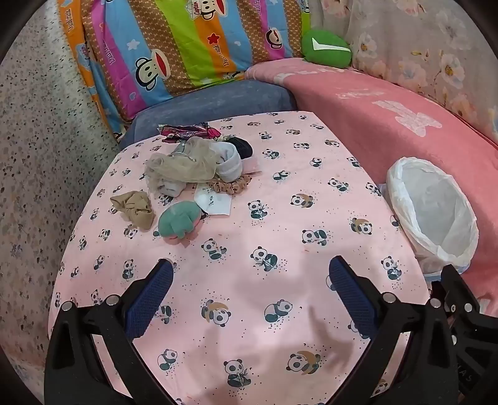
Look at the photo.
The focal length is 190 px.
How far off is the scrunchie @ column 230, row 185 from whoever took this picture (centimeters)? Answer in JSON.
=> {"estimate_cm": 30.7}
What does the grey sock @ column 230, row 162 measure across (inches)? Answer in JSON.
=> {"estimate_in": 1.4}
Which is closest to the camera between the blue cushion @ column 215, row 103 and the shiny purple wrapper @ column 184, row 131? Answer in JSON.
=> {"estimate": "shiny purple wrapper"}
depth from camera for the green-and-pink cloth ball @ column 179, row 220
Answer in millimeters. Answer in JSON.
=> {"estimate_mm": 256}
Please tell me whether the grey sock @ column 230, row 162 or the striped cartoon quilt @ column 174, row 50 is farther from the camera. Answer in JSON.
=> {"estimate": "striped cartoon quilt"}
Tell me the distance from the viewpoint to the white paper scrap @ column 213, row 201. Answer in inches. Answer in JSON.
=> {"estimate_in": 11.9}
